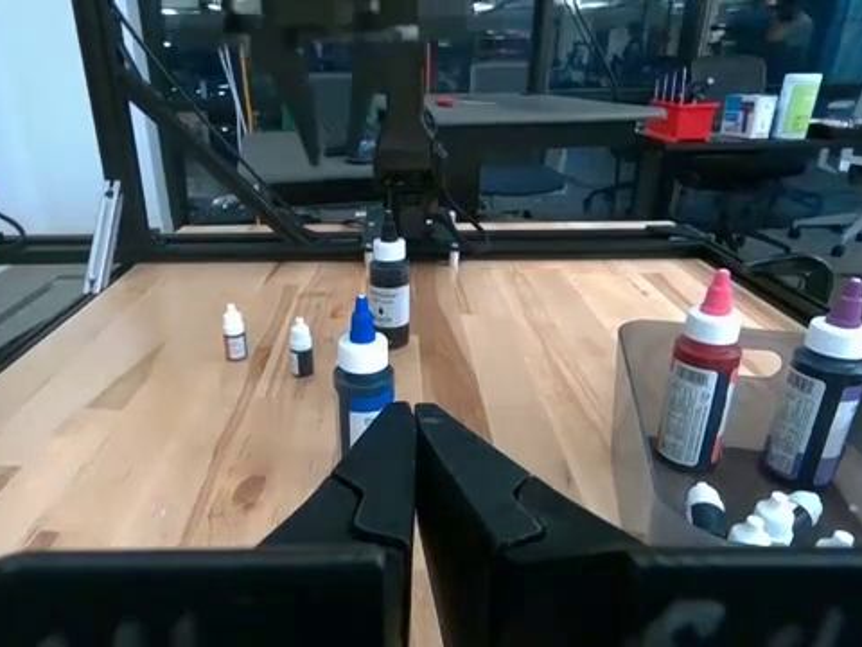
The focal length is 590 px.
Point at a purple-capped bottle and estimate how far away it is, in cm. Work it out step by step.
Location: (825, 396)
Opposite edges: (791, 483), (860, 278)
Span in pixels = √((860 − 791)² + (483 − 278)²) = 216 px
Physical span ≈ 12.0 cm
Depth = focal length × physical span / span in pixels = 590 × 12.0 / 216 = 32.8 cm
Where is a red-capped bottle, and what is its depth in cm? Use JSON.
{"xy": [703, 387], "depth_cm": 33.2}
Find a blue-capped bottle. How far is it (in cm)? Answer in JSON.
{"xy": [361, 387], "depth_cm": 31.5}
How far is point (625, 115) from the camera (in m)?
1.042
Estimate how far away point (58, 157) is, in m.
3.420
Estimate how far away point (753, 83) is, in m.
2.555
